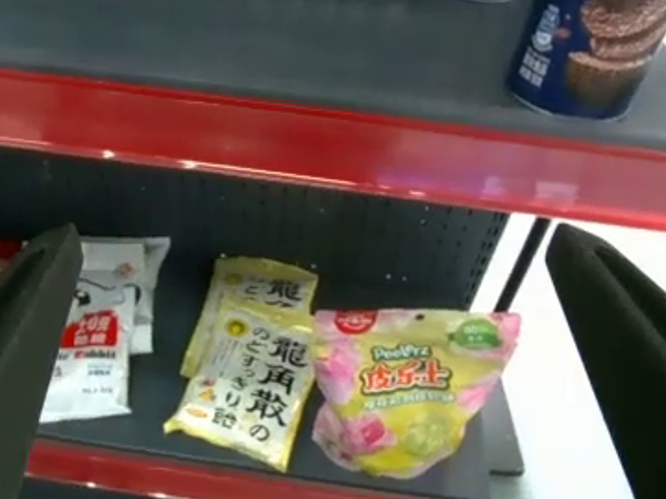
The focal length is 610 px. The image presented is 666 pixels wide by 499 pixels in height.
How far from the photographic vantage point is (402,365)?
0.547 m

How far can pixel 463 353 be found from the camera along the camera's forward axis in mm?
543

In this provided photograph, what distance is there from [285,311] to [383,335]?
226mm

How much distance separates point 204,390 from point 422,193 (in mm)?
404

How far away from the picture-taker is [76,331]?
64.1cm

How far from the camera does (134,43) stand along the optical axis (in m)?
0.335

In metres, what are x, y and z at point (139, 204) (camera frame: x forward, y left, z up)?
(0.770, 0.252, 0.058)

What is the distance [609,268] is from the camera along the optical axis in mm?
115

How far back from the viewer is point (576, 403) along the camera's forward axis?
4.581ft

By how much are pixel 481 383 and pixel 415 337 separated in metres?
0.086

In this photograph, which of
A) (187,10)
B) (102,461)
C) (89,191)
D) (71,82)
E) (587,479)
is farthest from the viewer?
(587,479)

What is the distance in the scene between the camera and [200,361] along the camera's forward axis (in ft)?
2.204

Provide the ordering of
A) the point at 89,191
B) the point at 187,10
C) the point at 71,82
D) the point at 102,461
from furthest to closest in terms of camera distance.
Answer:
the point at 89,191 → the point at 102,461 → the point at 187,10 → the point at 71,82

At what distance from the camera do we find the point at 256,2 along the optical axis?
15.92 inches

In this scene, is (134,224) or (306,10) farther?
(134,224)

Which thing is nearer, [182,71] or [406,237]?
[182,71]

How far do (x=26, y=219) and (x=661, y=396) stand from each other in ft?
2.735

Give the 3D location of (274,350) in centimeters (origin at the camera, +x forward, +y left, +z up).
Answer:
(68.9, 6.8, -11.7)

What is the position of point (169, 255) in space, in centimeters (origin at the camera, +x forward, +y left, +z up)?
(80.5, 22.2, -1.0)

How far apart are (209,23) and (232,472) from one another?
1.433 ft

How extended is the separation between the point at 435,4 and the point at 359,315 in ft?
0.807

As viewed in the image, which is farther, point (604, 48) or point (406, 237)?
point (406, 237)

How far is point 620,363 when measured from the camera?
0.104m
